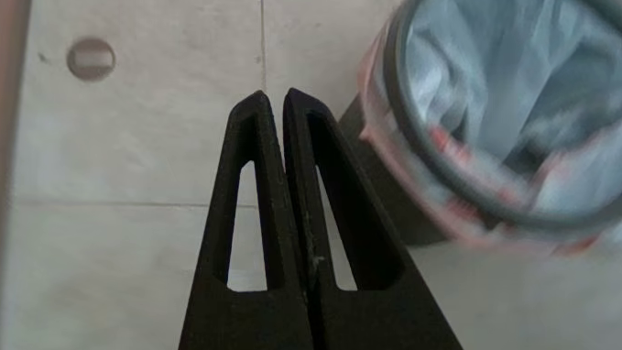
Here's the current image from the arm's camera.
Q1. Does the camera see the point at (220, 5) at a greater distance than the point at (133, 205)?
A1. yes

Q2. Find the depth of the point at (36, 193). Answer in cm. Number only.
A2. 64

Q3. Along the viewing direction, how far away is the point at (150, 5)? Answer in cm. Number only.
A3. 76

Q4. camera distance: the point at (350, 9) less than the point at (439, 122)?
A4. no

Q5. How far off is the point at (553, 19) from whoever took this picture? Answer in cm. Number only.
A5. 58

